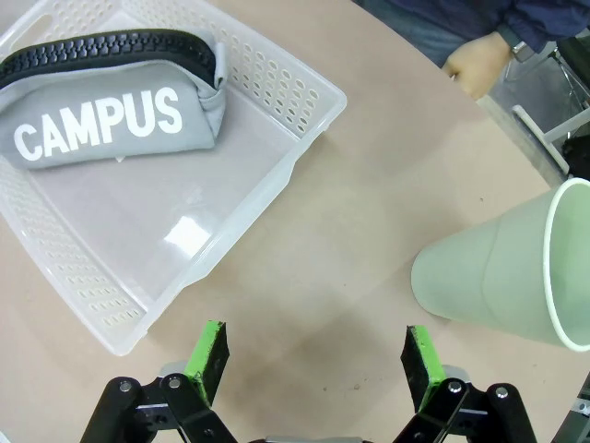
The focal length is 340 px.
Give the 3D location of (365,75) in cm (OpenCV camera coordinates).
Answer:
(6.7, -13.7, 26.9)

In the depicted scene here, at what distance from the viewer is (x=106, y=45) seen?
15.6 centimetres

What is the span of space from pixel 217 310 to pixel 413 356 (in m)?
0.162

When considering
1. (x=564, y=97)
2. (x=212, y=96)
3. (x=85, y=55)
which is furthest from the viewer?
(x=564, y=97)

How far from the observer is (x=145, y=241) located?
0.251m

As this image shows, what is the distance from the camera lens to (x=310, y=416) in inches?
8.77

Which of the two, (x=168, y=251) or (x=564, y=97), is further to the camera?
(x=564, y=97)

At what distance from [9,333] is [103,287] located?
161mm

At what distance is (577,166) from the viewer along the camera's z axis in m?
0.979

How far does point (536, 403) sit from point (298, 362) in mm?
225

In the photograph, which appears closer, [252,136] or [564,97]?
[252,136]

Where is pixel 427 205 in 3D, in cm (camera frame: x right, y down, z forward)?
(10.7, -2.1, 24.6)

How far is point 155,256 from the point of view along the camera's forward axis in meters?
0.249

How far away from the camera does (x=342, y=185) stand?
24.9 centimetres

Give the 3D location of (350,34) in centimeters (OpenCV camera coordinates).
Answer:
(5.8, -18.6, 27.7)

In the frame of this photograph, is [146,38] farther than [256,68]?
No

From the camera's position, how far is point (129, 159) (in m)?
0.262

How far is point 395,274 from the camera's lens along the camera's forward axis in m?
0.237

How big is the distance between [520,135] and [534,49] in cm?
100.8

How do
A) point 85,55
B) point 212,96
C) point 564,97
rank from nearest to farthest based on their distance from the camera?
point 85,55 → point 212,96 → point 564,97

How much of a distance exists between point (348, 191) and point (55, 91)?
0.781 feet

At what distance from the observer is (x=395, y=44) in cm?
27.4

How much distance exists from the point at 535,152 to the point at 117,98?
55.18 inches
